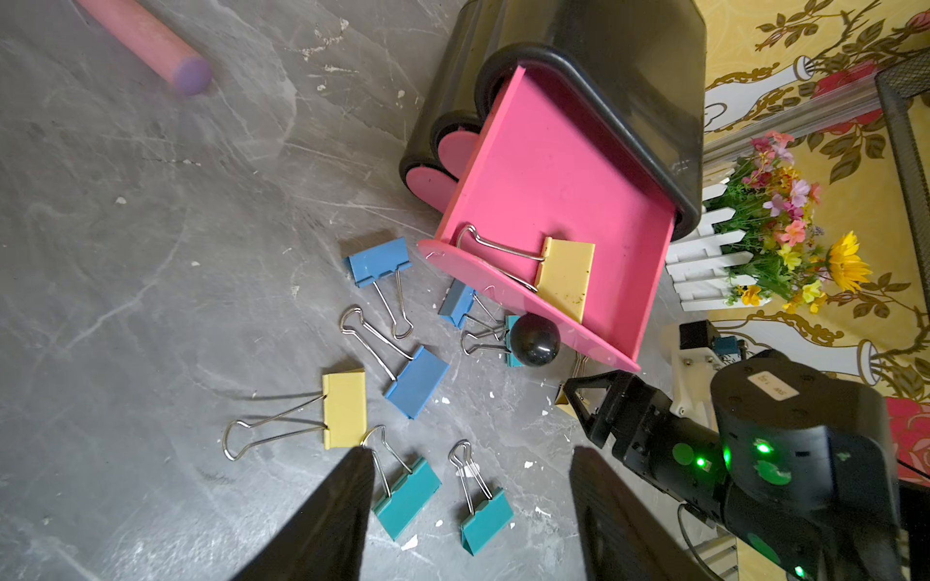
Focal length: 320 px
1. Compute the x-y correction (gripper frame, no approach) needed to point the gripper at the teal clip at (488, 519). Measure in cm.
right 2.0 and down 22.5
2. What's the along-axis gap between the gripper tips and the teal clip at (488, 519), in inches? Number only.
4.3
